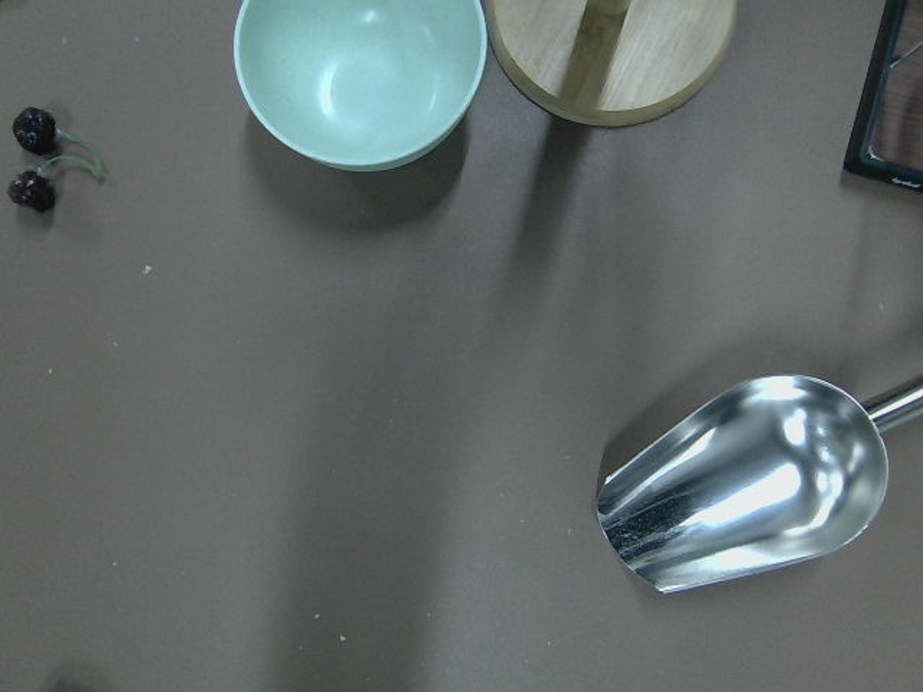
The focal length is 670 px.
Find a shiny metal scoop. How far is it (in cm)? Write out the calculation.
Position in the image: (770, 476)
Opposite edges: (599, 515), (883, 444)
Size in pixels = √((883 − 599)² + (515 − 444)²) = 293 px
Actual size ≈ 15.0 cm
Depth = focal length × actual size / size in pixels = 670 × 15.0 / 293 = 34.3 cm
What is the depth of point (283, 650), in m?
0.38
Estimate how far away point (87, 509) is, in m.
0.39
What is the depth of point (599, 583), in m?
0.38
